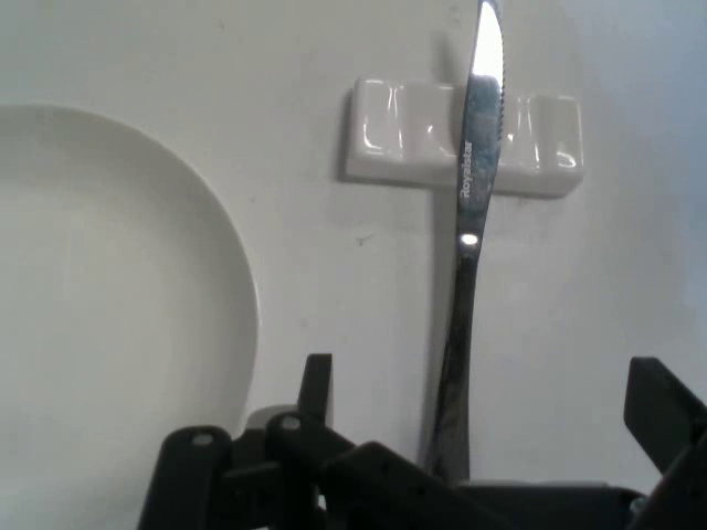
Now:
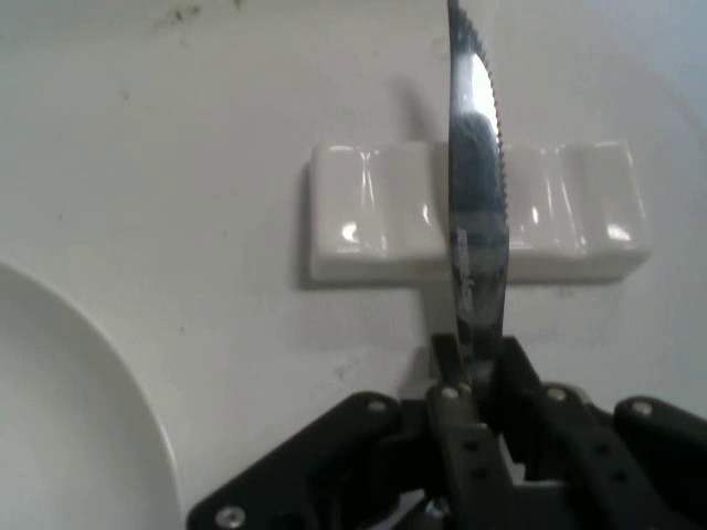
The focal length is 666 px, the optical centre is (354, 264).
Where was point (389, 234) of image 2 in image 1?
[405, 146]
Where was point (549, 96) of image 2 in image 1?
[530, 60]
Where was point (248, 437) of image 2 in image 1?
[294, 277]
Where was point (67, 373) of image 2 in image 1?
[178, 217]
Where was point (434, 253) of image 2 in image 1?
[436, 164]
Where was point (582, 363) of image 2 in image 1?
[528, 252]
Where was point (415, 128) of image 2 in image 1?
[430, 73]
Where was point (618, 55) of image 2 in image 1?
[584, 35]
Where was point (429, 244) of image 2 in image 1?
[432, 157]
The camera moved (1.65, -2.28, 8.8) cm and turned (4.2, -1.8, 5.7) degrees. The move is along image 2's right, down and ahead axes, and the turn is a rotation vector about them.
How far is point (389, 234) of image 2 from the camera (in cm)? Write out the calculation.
In image 1: (405, 146)
Lens distortion: small
Corrected for the turn = (405, 146) rotated by (-4.2, 1.8, -5.7) degrees = (416, 190)
Shift in y = 190 - 234 = -44 px
Pixels from centre = 190 - 264 = -74 px
Depth = (focal length × move down - pixels from centre × move ahead) / shift = (666 × (-2.28) - (-74) × 8.8) / (-44) = (-1518.48 - (-651.2)) / (-44) = -867.28 / (-44) = 19.7 cm
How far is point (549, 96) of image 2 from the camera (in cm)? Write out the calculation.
In image 1: (530, 60)
Lens distortion: small
Corrected for the turn = (530, 60) rotated by (-4.2, 1.8, -5.7) degrees = (530, 94)
Shift in x = 530 - 549 = -19 px
Pixels from centre = 530 - 354 = 176 px
Depth = (focal length × move right - pixels from centre × move ahead) / shift = (666 × 1.65 - 176 × 8.8) / (-19) = (1098.9 - 1548.8) / (-19) = -449.9 / (-19) = 23.7 cm
